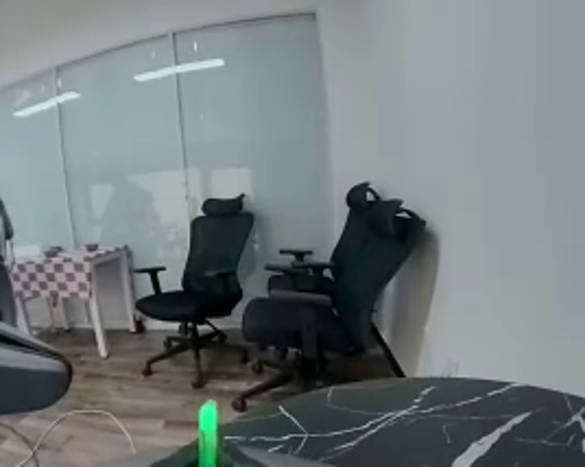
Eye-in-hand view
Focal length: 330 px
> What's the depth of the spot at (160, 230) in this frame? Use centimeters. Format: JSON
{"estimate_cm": 261.3}
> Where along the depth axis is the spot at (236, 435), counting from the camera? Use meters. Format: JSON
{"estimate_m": 0.379}
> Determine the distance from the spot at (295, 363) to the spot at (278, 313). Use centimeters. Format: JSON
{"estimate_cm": 35.6}
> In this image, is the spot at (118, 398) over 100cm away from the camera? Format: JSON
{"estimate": true}
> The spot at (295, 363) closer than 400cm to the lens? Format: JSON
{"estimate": true}
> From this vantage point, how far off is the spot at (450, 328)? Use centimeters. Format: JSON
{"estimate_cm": 127.4}
